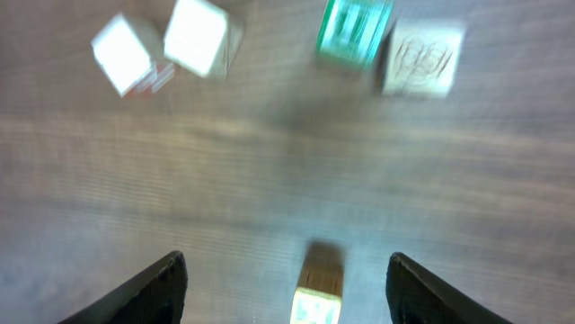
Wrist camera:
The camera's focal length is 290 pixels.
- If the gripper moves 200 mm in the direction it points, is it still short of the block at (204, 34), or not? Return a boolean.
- false
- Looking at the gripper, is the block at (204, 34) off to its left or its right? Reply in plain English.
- Should be left.
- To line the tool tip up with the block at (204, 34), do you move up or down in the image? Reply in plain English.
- Should be up.
